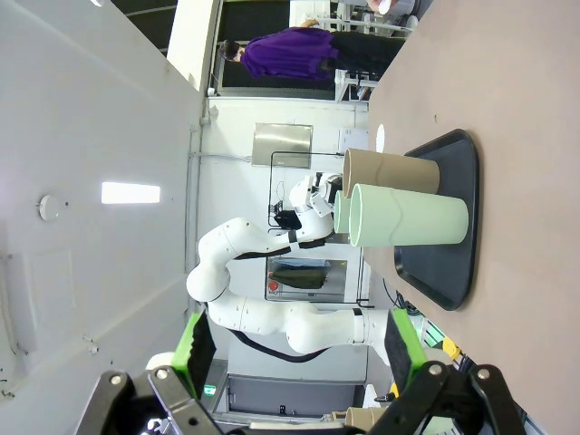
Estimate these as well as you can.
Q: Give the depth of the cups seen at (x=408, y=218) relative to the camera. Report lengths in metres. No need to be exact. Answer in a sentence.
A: The scene depth at the cups seen at (x=408, y=218) is 0.4 m.
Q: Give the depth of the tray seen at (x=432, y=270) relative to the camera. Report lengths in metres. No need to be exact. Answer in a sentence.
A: The scene depth at the tray seen at (x=432, y=270) is 0.5 m.
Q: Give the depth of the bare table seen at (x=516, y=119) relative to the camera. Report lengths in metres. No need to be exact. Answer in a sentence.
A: The scene depth at the bare table seen at (x=516, y=119) is 0.3 m.
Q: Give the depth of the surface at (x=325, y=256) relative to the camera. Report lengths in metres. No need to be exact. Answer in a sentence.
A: The scene depth at the surface at (x=325, y=256) is 4.2 m.
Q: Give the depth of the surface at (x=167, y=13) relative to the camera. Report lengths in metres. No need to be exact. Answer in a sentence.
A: The scene depth at the surface at (x=167, y=13) is 4.0 m.
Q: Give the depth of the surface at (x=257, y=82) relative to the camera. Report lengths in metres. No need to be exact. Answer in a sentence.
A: The scene depth at the surface at (x=257, y=82) is 4.6 m.
